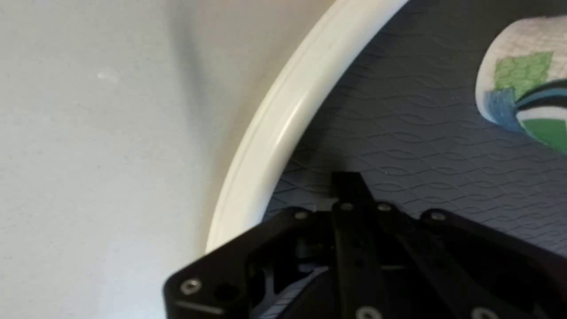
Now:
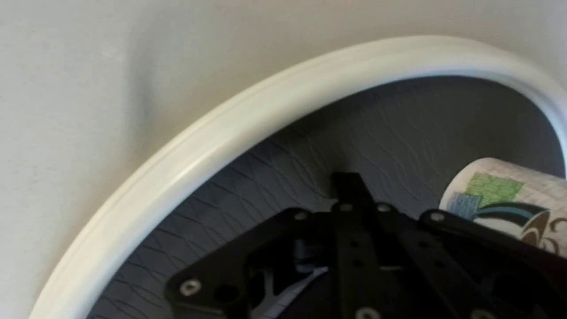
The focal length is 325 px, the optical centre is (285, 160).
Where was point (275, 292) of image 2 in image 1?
on the gripper
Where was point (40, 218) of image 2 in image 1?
[199, 155]
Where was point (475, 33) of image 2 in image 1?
out of view
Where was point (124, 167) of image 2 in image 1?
[256, 95]
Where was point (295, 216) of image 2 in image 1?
on the gripper
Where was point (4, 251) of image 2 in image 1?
[177, 190]
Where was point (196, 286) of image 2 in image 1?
on the gripper
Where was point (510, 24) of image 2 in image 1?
out of view
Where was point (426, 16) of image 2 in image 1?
out of view
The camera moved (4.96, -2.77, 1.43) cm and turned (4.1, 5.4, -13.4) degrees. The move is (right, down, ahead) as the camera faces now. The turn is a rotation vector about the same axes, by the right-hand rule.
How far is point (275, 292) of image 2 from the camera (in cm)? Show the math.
Match in image 1: it moves with the camera, so can't triangulate
Estimated depth ≈ 11.1 cm
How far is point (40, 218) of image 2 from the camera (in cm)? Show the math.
Match in image 1: (199, 155)
Lens distortion: small
Corrected for the turn = (199, 155) rotated by (-4.1, -5.4, 13.4) degrees = (167, 154)
Disparity in x = 167 - 40 = 127 px
Pixels from centre = 167 - 285 = -118 px
Depth = (focal length * move right - pixels from centre * move ahead) / disparity = (325 * 4.96 - (-118) * 1.43) / 127 = (1612 - (-168.74)) / 127 = 1780.74 / 127 = 14.0 cm
